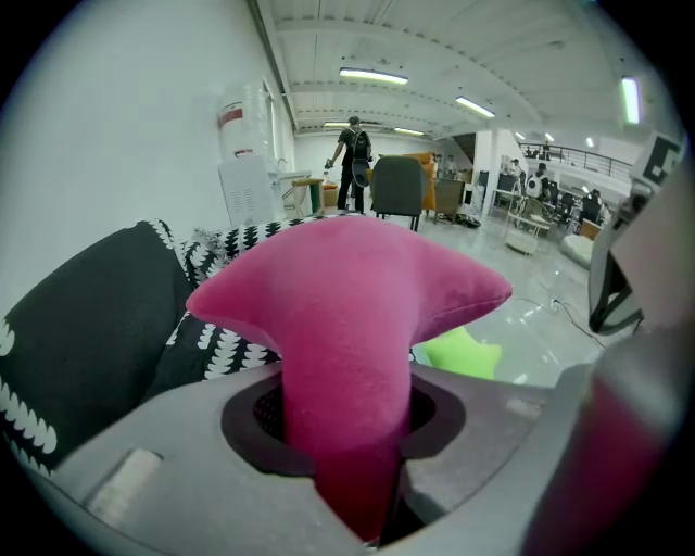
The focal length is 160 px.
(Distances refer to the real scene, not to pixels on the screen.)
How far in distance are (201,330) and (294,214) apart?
1791 mm

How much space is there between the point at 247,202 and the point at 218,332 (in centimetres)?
86.0

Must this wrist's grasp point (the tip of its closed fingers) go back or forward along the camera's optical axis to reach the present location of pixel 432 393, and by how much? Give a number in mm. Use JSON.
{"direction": "back", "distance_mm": 51}

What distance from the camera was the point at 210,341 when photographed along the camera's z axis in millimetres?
273

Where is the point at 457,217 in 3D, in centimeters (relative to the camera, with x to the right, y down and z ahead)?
(224.0, -115.0, 286.9)

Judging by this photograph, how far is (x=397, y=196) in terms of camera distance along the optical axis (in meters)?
1.199

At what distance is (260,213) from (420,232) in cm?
211.5

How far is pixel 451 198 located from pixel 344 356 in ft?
11.287

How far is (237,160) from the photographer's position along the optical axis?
2.385 feet

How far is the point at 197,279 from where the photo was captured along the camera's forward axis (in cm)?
39.4

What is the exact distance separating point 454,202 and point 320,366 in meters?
3.495

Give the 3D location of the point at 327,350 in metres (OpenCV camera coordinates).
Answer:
(-0.009, 0.034, 0.070)

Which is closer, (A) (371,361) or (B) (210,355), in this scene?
(A) (371,361)

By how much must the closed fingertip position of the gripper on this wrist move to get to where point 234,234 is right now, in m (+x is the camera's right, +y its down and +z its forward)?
(-0.336, -0.171, 0.307)

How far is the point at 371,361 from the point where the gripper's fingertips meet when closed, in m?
0.044

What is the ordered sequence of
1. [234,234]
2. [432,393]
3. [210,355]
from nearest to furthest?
[432,393], [210,355], [234,234]

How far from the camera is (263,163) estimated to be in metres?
0.777

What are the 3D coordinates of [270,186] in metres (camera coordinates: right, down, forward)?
(-0.464, -0.540, 0.884)

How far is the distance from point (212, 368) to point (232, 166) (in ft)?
3.399

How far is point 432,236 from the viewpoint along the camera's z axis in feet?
7.035

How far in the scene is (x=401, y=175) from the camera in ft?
3.540

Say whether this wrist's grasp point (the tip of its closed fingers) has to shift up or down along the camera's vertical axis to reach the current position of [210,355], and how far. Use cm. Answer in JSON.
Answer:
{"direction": "down", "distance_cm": 10.4}

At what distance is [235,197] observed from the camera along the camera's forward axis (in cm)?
82.4

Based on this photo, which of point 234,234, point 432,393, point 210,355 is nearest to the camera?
point 432,393

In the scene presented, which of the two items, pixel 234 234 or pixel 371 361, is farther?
pixel 234 234

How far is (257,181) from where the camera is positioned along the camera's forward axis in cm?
81.9
